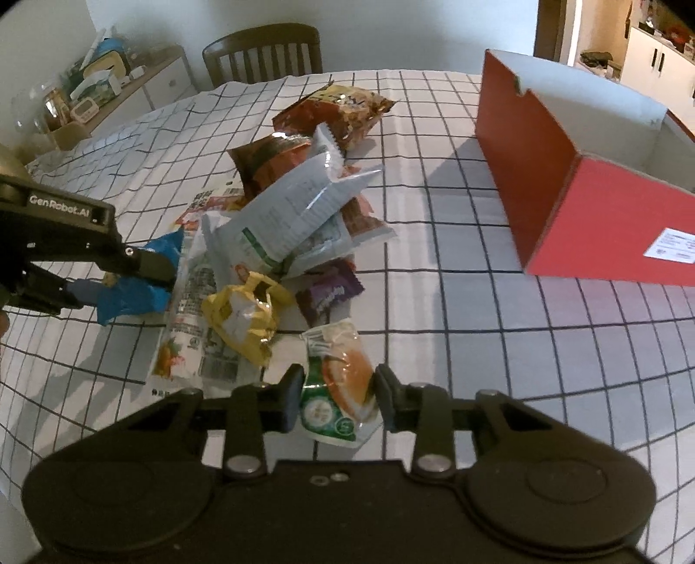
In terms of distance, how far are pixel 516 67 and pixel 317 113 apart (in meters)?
0.217

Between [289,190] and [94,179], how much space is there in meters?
0.456

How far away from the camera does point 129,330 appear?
230 millimetres

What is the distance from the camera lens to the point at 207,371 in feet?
0.628

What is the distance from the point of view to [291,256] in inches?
8.23

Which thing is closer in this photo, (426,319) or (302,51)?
(426,319)

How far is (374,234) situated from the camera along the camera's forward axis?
20.0cm

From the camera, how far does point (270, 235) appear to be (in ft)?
0.645

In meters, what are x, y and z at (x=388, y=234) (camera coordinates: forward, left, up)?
(0.201, -0.030, 0.039)

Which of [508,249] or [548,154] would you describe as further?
[508,249]

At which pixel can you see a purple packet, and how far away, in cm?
[328, 295], 21.2 cm

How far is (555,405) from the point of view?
0.163 metres

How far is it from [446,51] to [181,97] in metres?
0.963

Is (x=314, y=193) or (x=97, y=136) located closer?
(x=314, y=193)

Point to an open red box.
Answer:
(578,204)

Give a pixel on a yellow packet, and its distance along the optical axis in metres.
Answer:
(243, 317), 0.177 metres

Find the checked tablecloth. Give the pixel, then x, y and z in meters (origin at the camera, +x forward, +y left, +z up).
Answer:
(478, 347), at (0.192, -0.088, -0.033)

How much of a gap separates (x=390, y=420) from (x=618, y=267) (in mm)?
228

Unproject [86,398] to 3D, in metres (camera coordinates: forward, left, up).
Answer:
(0.199, 0.215, -0.087)

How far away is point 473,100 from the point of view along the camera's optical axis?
372mm

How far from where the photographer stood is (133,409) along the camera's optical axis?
19.3cm

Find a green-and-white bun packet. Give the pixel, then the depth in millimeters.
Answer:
(339, 386), 125 millimeters
